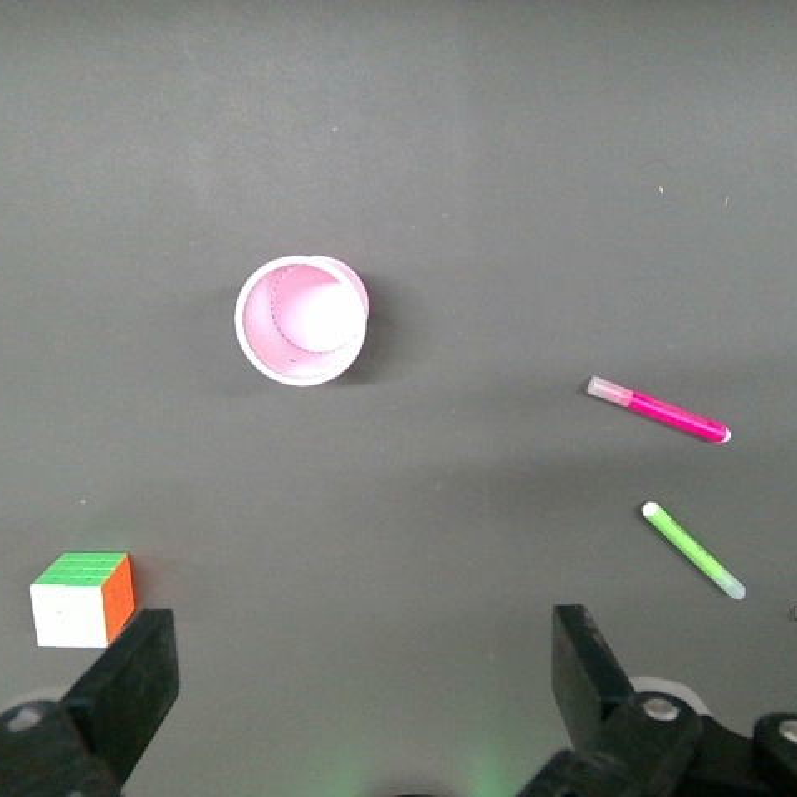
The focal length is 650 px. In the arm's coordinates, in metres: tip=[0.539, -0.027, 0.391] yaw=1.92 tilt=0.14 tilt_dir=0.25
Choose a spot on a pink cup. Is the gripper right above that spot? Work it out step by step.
Pink cup: at (304, 306)
Where the gripper would land: (400, 372)
Offset right in the image: about -0.077 m
Offset up in the image: about 0.058 m
Image right, in the arm's axes = (cos(yaw), sin(yaw)) = (cos(1.92), sin(1.92)) = (-0.342, 0.940)
Image up, in the arm's axes = (-sin(yaw), cos(yaw)) = (-0.940, -0.342)
Move = offset right * image right + offset up * image up = -0.077 * (-0.342, 0.940) + 0.058 * (-0.940, -0.342) = (-0.028, -0.092) m
New position = tip + move = (0.539, -0.027) + (-0.028, -0.092) = (0.511, -0.119) m
Length of the move = sqrt((-0.028)^2 + (-0.092)^2) = 0.096 m
Lined up (within 0.02 m)? 0.096 >= 0.02, so no
